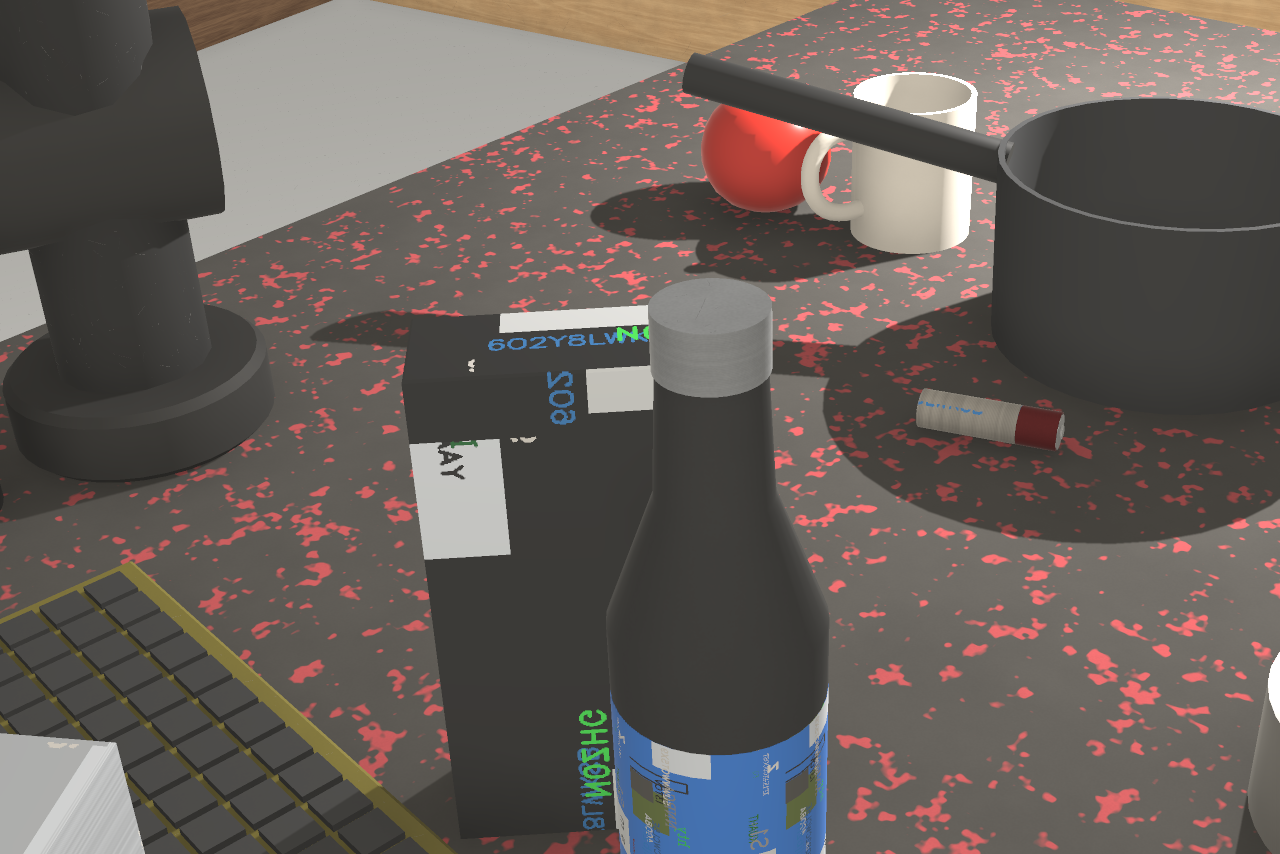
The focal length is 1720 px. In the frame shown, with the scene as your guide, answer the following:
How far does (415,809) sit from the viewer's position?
599 mm

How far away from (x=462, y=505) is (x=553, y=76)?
3.590 metres

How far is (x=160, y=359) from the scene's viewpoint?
79.3cm

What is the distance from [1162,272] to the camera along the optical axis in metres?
0.769

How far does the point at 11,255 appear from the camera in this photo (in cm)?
326.1

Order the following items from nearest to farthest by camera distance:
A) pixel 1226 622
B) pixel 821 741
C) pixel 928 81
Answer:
pixel 821 741 < pixel 1226 622 < pixel 928 81

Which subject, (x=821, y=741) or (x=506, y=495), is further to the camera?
(x=506, y=495)

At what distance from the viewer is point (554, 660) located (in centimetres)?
54.7

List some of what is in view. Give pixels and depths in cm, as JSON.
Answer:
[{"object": "mug", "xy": [898, 185], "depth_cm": 94.8}, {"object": "box", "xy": [529, 548], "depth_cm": 52.5}]

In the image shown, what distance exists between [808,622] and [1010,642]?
24.4 centimetres

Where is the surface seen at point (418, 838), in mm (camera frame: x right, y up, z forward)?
(-73, -136, 567)

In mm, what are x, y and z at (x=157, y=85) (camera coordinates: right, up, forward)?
(-206, 146, 732)

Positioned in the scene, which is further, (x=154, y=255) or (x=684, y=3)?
(x=684, y=3)

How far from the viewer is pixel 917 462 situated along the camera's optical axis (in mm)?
779

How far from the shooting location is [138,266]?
76.8cm

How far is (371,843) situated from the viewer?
0.562 m

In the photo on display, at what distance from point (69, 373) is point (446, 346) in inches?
13.96

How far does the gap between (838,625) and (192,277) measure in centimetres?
34.6
